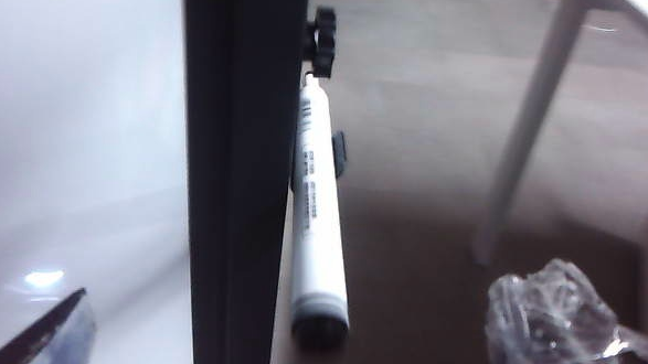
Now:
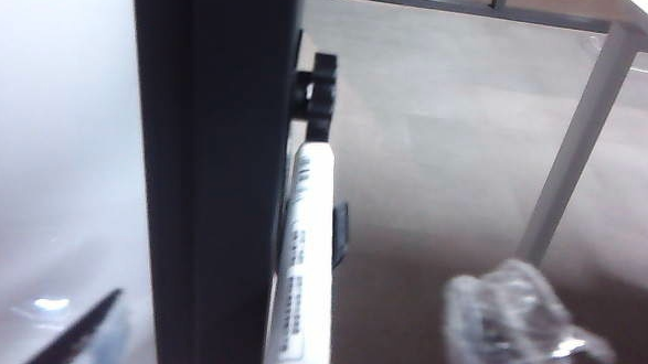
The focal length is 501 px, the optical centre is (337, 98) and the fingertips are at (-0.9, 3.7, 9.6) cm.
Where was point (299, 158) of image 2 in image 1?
[302, 98]
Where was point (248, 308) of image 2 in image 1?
[268, 217]
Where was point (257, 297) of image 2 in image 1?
[276, 208]
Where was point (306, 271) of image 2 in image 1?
[317, 179]
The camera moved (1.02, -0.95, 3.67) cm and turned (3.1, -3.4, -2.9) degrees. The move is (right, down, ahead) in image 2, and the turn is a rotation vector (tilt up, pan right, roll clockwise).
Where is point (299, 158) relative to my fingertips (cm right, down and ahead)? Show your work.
In image 1: (302, 98)
Lens distortion: small
With the camera's turn undone = (302, 98) rotated by (-3.1, 3.4, 2.9) degrees = (331, 124)
Parallax in y = 124 - 158 = -34 px
Pixels from centre = 124 - 98 = 26 px
Depth = (focal length × move down - pixels from centre × move ahead) / parallax = (501 × (-0.95) - 26 × 3.67) / (-34) = (-475.95 - 95.42) / (-34) = -571.37 / (-34) = 16.8 cm
Right of the camera = (x - centre x) × depth / focal length = (299 - 337) × 16.8 / 501 = -1.3 cm
Down from the camera = (y - centre y) × depth / focal length = (158 - 98) × 16.8 / 501 = 2.0 cm
Offset = (right, down, depth) - fingertips = (-1.3, 2.0, 16.8) - (-0.9, 3.7, 9.6) = (-0.4, -1.7, 7.2) cm
Between the fingers? no
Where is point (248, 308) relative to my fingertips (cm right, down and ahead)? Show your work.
In image 1: (268, 217)
Lens distortion: small
With the camera's turn undone = (268, 217) rotated by (-3.1, 3.4, 2.9) degrees = (291, 242)
Parallax in y = 242 - 308 = -66 px
Pixels from centre = 242 - 98 = 144 px
Depth = (focal length × move down - pixels from centre × move ahead) / parallax = (501 × (-0.95) - 144 × 3.67) / (-66) = (-475.95 - 528.48) / (-66) = -1004.43 / (-66) = 15.2 cm
Right of the camera = (x - centre x) × depth / focal length = (248 - 337) × 15.2 / 501 = -2.7 cm
Down from the camera = (y - centre y) × depth / focal length = (308 - 98) × 15.2 / 501 = 6.4 cm
Offset = (right, down, depth) - fingertips = (-2.7, 6.4, 15.2) - (-0.9, 3.7, 9.6) = (-1.8, 2.7, 5.6) cm
Between the fingers? no
